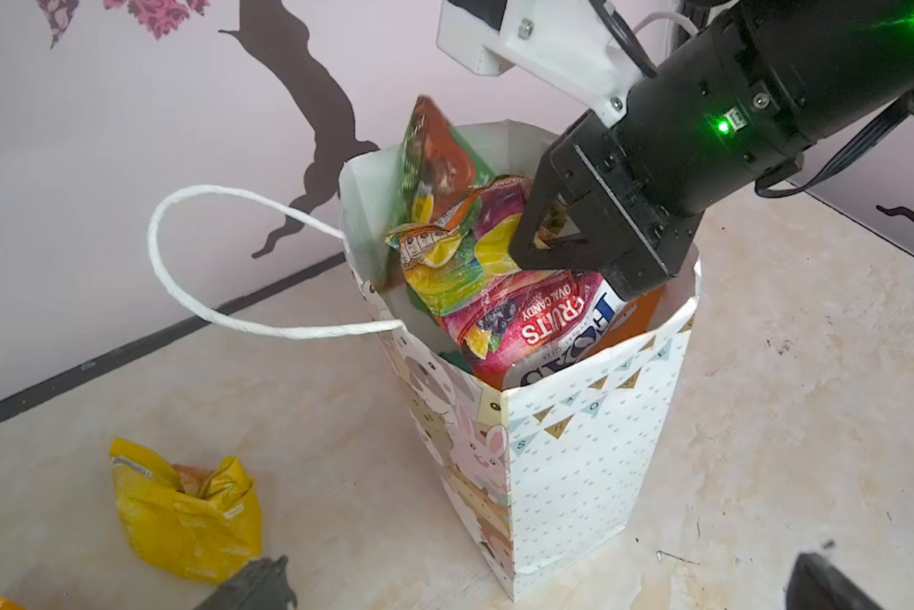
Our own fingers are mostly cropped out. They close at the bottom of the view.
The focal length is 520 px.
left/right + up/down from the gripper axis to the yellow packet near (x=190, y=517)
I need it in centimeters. Left by 24.4 centimeters, then down by 21.7 centimeters.
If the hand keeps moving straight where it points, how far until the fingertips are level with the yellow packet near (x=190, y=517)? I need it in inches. 8.3 inches.
